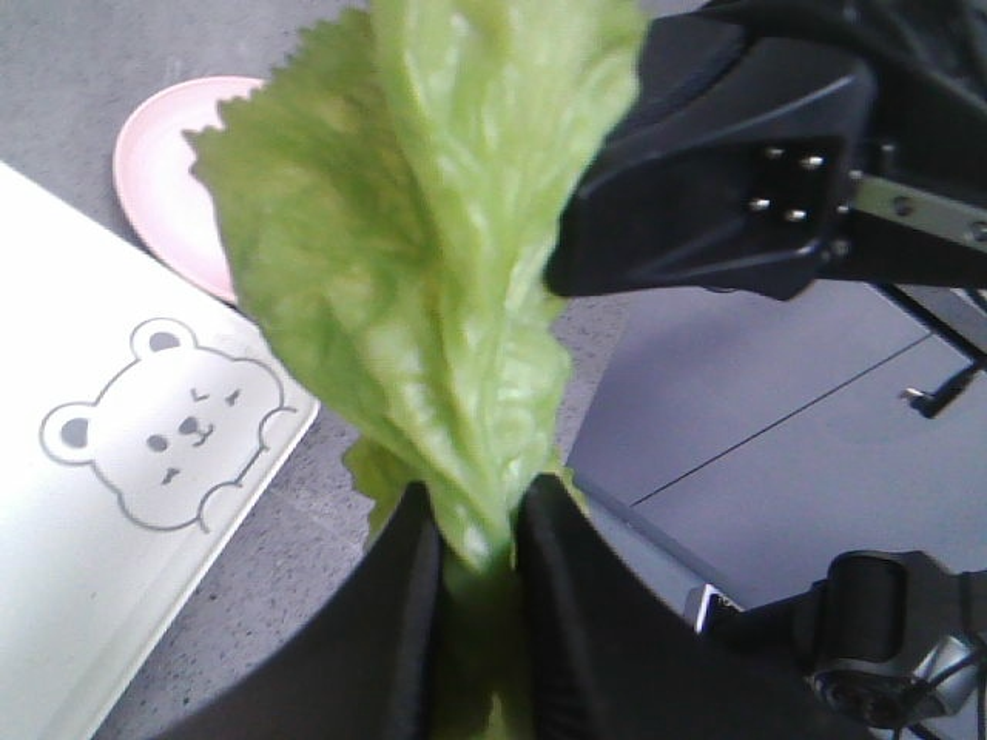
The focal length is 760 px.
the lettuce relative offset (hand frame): 1 cm to the left; 5 cm up; 1 cm forward
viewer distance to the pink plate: 47 cm
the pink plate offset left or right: 19 cm to the left
